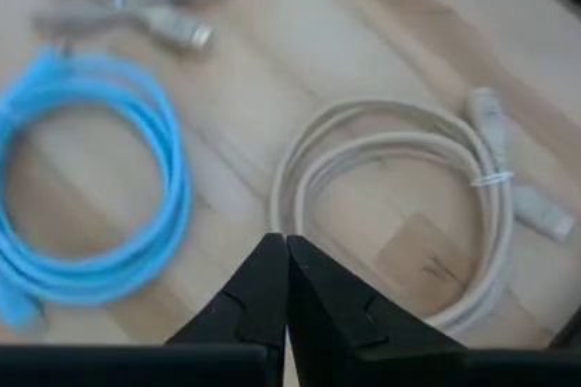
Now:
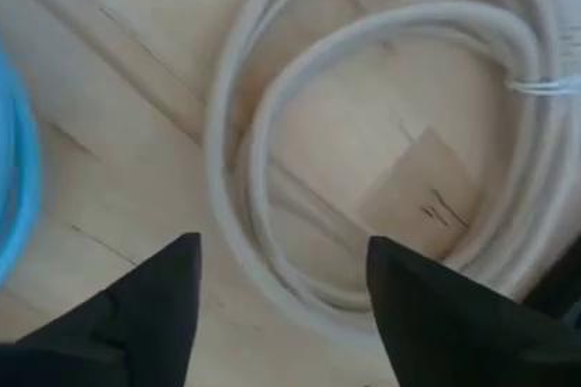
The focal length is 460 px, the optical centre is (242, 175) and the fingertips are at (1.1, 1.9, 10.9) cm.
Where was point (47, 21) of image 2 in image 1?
[198, 143]
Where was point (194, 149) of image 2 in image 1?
[267, 211]
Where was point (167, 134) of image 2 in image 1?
[253, 202]
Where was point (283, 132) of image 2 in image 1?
[320, 208]
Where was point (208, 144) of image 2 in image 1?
[274, 206]
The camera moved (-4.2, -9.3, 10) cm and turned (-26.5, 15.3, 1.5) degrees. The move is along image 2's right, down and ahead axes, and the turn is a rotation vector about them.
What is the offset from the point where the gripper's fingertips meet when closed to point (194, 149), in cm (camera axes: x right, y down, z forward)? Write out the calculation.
Same point in image 1: (267, 211)
Lens distortion: small
Without the rotation = (267, 211) rotated by (26.5, -15.3, -1.5) degrees = (135, -13)
Shift in y = -13 - 149 = -162 px
Pixels from centre = -13 - 175 = -188 px
Depth = (focal length · move down - pixels from centre · move ahead) / shift = (460 · (-9.3) - (-188) · 10) / (-162) = (-4278 - (-1880)) / (-162) = -2398 / (-162) = 14.8 cm
Right of the camera = (x - centre x) · depth / focal length = (194 - 242) · 14.8 / 460 = -1.5 cm
Down from the camera = (y - centre y) · depth / focal length = (149 - 175) · 14.8 / 460 = -0.8 cm
From the fingertips = (right, down, depth) - fingertips = (-1.5, -0.8, 14.8) - (1.1, 1.9, 10.9) = (-2.6, -2.7, 3.9) cm
Between the fingers? no
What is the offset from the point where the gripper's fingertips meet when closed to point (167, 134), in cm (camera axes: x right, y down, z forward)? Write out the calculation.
Same point in image 1: (253, 202)
Lens distortion: small
Without the rotation = (253, 202) rotated by (26.5, -15.3, -1.5) degrees = (119, -24)
Shift in y = -24 - 134 = -158 px
Pixels from centre = -24 - 175 = -199 px
Depth = (focal length · move down - pixels from centre · move ahead) / shift = (460 · (-9.3) - (-199) · 10) / (-158) = (-4278 - (-1990)) / (-158) = -2288 / (-158) = 14.5 cm
Right of the camera = (x - centre x) · depth / focal length = (167 - 242) · 14.5 / 460 = -2.4 cm
Down from the camera = (y - centre y) · depth / focal length = (134 - 175) · 14.5 / 460 = -1.3 cm
From the fingertips = (right, down, depth) - fingertips = (-2.4, -1.3, 14.5) - (1.1, 1.9, 10.9) = (-3.5, -3.2, 3.6) cm
Between the fingers? no
